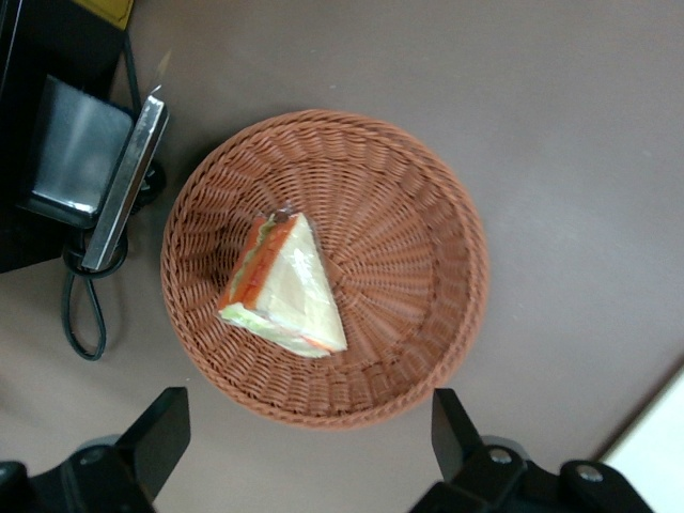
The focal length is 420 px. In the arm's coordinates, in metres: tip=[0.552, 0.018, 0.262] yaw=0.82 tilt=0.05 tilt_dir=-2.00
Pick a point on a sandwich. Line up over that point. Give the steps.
Sandwich: at (276, 296)
Where the gripper would land: (343, 270)
Gap right in the image ≈ -0.045 m
Gap up in the image ≈ 0.000 m
Image right, in the arm's axes = (cos(yaw), sin(yaw)) = (cos(0.82), sin(0.82)) = (0.682, 0.731)
Image up, in the arm's axes = (-sin(yaw), cos(yaw)) = (-0.731, 0.682)
Move = gap right · image right + gap up · image up = -0.045 · (0.682, 0.731) + 0.000 · (-0.731, 0.682) = (-0.031, -0.033) m
Target = tip + move = (0.552, 0.018) + (-0.031, -0.033) = (0.521, -0.015) m
Length of the move = √((-0.031)² + (-0.033)²) = 0.045 m
Lined up already (within 0.02 m)? 0.045 ≥ 0.02, so no
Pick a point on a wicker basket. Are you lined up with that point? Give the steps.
Wicker basket: at (395, 219)
Where the gripper would land: (343, 270)
Gap right in the image ≈ 0.050 m
Gap up in the image ≈ 0.048 m
Image right, in the arm's axes = (cos(yaw), sin(yaw)) = (cos(0.82), sin(0.82)) = (0.682, 0.731)
Image up, in the arm's axes = (-sin(yaw), cos(yaw)) = (-0.731, 0.682)
Move = gap right · image right + gap up · image up = 0.050 · (0.682, 0.731) + 0.048 · (-0.731, 0.682) = (-0.001, 0.069) m
Target = tip + move = (0.552, 0.018) + (-0.001, 0.069) = (0.551, 0.087) m
Length of the move = √((-0.001)² + 0.069²) = 0.069 m
Lined up (within 0.02 m)? 0.069 ≥ 0.02, so no
